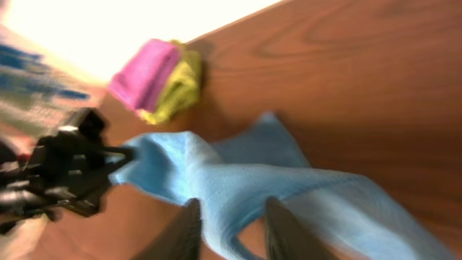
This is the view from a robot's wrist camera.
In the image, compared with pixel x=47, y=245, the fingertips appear higher.
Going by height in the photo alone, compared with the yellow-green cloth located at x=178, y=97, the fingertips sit lower.
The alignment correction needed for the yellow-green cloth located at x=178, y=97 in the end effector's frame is 10.1 cm to the left and 6.3 cm down.
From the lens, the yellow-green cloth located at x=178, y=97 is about 46.1 cm away.
